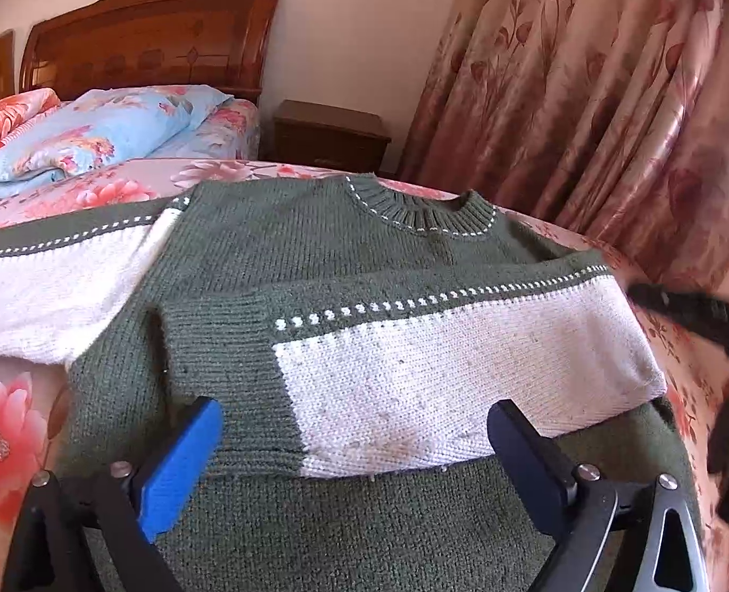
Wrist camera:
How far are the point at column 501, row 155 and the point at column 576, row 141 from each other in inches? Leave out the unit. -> 11.6
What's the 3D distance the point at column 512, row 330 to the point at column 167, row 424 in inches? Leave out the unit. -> 7.2
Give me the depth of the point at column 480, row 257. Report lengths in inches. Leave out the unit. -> 9.8
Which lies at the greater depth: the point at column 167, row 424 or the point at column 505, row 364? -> point at column 505, row 364
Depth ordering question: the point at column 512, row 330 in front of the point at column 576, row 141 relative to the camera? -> yes
